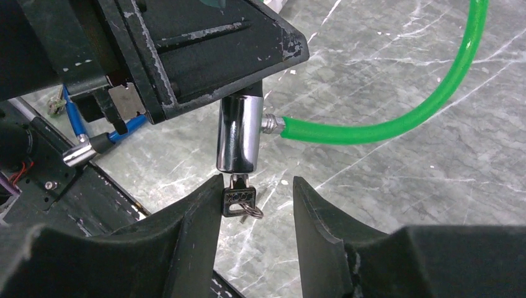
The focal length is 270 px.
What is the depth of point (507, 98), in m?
0.313
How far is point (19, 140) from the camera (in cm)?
34.7
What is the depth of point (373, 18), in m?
0.350
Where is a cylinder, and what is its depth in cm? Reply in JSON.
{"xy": [242, 107], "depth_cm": 12.9}
